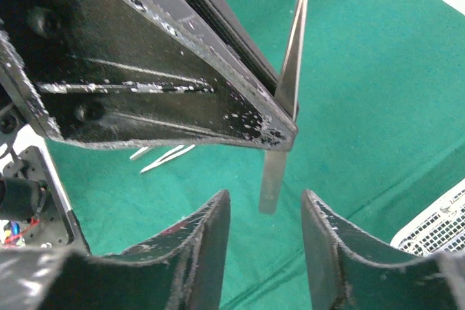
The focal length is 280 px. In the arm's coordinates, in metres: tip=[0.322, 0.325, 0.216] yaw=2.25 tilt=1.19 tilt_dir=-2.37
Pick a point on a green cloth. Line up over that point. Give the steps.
Green cloth: at (422, 93)
Going straight down, the gripper lands at: (306, 224)
Offset right in the picture ≈ 0.149 m
Offset up in the picture ≈ 0.151 m
Picture right, in the arm's axes = (cos(yaw), sin(yaw)) = (cos(2.25), sin(2.25)) = (-0.628, 0.778)
Picture up, in the arm's axes = (-sin(yaw), cos(yaw)) = (-0.778, -0.628)
Move = offset right × picture right + offset up × picture up = 0.149 × (-0.628, 0.778) + 0.151 × (-0.778, -0.628) = (-0.211, 0.021) m
Target = tip + move = (0.322, 0.325) + (-0.211, 0.021) = (0.111, 0.346) m
Length of the move = √((-0.211)² + 0.021²) = 0.212 m
Lined up already (within 0.02 m)? 0.212 ≥ 0.02, so no
